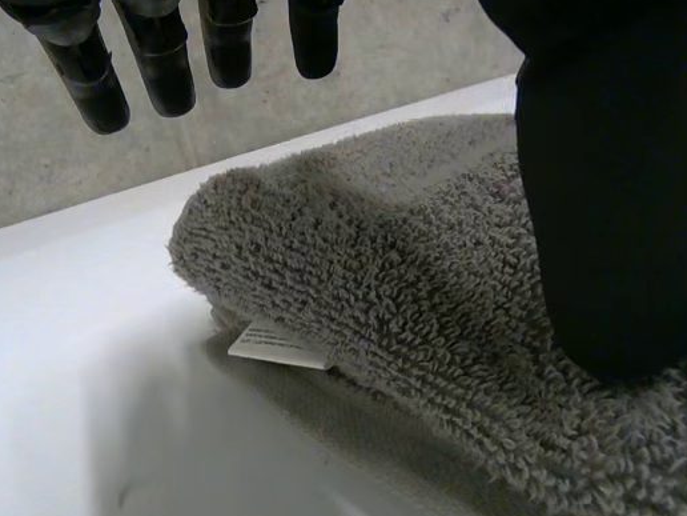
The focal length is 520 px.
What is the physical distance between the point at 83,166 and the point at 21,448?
43.2 cm

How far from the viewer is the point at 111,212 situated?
0.53 meters

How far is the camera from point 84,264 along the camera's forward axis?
1.317 ft

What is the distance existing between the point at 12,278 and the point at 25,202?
20.1cm

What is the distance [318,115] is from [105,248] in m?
0.37

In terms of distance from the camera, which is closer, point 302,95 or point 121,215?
point 121,215

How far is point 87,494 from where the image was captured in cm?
20.0

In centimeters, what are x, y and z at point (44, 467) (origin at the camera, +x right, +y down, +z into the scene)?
(-12.7, 8.9, 21.5)

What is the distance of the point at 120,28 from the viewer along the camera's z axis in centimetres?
56.8

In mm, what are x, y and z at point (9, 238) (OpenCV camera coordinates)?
(-334, -20, 514)

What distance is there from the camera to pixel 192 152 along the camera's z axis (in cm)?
64.0

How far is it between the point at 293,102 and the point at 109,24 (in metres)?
0.23

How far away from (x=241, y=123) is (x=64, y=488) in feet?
1.73

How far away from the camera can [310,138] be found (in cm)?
68.5

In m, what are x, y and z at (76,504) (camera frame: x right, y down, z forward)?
(-0.103, 0.095, 0.196)

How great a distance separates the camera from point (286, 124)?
0.69m

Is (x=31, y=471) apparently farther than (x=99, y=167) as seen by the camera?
No

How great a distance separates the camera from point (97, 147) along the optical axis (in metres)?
0.59

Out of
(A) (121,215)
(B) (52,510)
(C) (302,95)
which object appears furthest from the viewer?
(C) (302,95)

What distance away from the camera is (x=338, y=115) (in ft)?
2.36

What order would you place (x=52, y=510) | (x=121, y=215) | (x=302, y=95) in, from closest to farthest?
1. (x=52, y=510)
2. (x=121, y=215)
3. (x=302, y=95)

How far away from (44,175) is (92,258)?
22.1 centimetres
